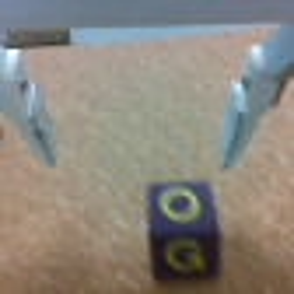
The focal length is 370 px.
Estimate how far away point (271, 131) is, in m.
0.295
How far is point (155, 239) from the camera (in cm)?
17.7
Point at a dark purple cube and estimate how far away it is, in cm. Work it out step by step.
Position in the image: (180, 229)
Edge pixels: (152, 231), (218, 231)
Apparent span = 218 - 152 = 66 px
Real span ≈ 3.1 cm
Distance = focal length × real span / apparent span = 370 × 3.1 / 66 = 17.4 cm
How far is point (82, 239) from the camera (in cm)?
21.6
